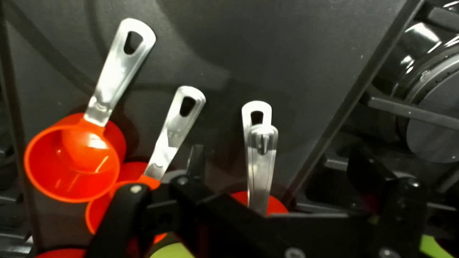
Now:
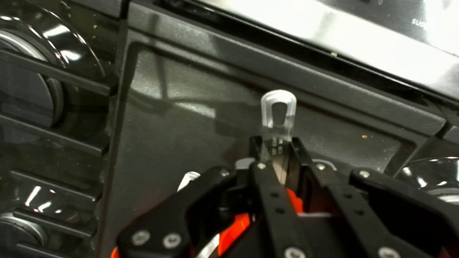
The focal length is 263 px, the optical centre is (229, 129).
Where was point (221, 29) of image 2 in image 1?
out of view
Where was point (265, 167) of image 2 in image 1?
on the gripper
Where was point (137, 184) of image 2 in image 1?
[50, 52]
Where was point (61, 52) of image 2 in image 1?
out of view
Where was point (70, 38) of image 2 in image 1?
out of view
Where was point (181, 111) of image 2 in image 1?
out of view
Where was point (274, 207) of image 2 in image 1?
on the gripper
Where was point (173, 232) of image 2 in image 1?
on the gripper
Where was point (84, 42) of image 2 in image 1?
out of view
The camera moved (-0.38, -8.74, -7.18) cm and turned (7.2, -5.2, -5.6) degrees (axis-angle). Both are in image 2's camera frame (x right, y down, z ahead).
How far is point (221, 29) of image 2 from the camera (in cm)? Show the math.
Same point in image 1: out of view, so can't triangulate
Depth ~ 18.6 cm
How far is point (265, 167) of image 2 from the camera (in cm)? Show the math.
Same point in image 1: it moves with the camera, so can't triangulate
Depth ~ 12.7 cm
